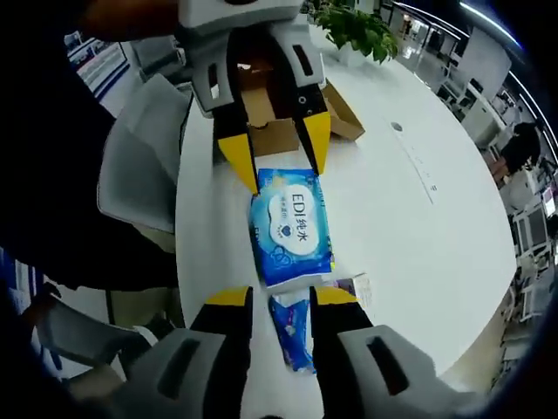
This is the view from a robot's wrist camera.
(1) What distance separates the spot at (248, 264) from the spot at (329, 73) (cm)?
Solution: 69.7 cm
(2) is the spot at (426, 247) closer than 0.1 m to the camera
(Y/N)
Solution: N
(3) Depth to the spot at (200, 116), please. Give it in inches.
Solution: 17.3 in
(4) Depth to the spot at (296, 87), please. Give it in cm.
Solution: 10.8 cm
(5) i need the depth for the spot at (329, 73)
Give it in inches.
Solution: 21.6 in
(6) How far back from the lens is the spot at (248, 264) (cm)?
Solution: 28.4 cm
